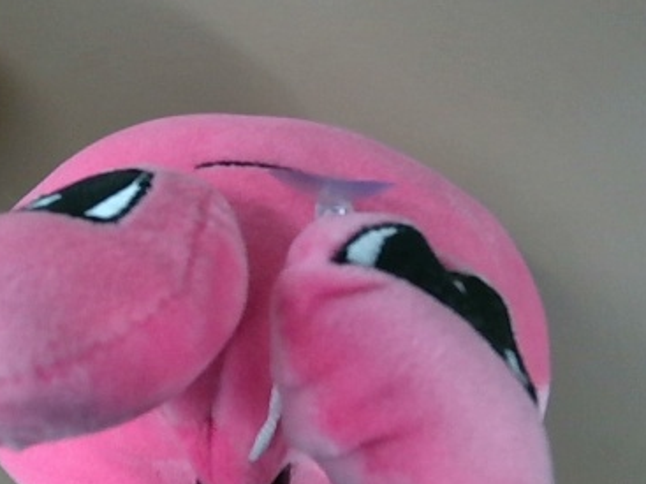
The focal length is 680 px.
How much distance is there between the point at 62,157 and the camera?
370 mm

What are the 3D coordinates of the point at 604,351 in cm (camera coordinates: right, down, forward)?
(16.1, 6.3, 39.5)

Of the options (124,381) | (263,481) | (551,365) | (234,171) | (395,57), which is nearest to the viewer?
(124,381)

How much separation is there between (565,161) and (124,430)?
282mm

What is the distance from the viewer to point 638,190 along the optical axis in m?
0.363

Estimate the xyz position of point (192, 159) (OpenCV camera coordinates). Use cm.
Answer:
(-3.2, -2.0, 16.8)

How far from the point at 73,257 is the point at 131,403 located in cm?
2.5

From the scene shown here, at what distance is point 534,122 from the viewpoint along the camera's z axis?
35.4 cm

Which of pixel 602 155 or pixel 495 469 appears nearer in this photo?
pixel 495 469

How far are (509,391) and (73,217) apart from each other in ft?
0.258

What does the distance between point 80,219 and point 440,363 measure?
0.213ft

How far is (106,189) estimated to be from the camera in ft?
0.406

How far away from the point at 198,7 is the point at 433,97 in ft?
0.419

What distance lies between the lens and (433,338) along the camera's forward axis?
11.4 cm

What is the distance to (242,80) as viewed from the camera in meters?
0.353

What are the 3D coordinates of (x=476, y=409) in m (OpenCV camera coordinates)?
(0.024, 0.026, 0.108)

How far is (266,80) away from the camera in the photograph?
35.2cm

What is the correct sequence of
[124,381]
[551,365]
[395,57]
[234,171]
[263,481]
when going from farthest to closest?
[551,365] → [395,57] → [234,171] → [263,481] → [124,381]

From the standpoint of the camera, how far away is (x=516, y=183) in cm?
36.5

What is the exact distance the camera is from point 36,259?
10.4 cm

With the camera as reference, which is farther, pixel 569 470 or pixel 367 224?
pixel 569 470

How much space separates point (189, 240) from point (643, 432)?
38.1cm

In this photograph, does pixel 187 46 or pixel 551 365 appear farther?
pixel 551 365
